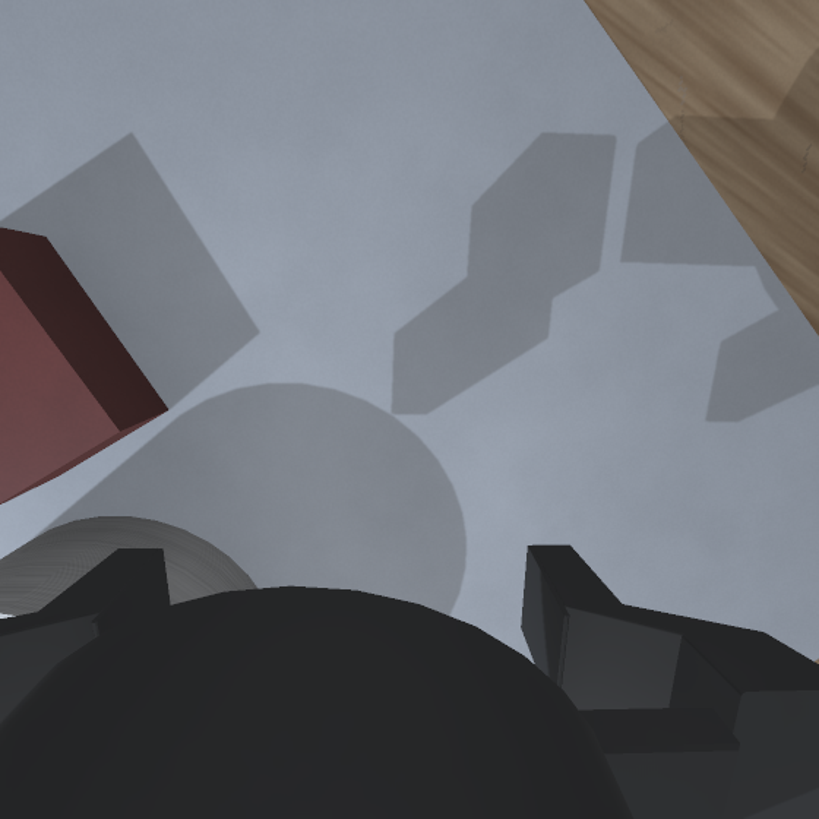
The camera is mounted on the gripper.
the surface at (x=408, y=16) distance along gripper axis (cm)	5
the block horizontal side vs hand	left
required end effector move to reach the surface at (x=366, y=290) (cm)	right by 0, up by 7, forward by 5
